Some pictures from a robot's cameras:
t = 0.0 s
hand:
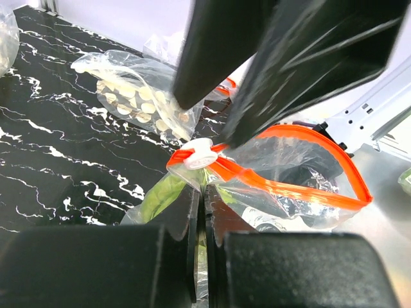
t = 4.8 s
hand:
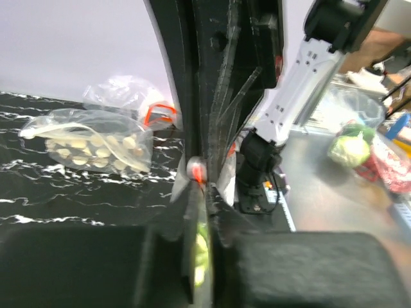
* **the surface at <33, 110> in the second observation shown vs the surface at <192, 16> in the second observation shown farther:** surface at <33, 110> in the second observation shown
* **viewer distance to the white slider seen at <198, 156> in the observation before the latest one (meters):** 0.116
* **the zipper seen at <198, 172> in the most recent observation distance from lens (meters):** 0.147
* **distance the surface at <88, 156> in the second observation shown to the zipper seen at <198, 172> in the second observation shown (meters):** 0.460
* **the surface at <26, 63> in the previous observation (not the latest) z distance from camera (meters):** 0.533
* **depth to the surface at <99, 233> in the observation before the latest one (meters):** 0.035
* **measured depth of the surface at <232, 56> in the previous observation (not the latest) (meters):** 0.131
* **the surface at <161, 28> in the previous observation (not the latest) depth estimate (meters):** 0.685
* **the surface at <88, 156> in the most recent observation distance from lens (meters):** 0.534
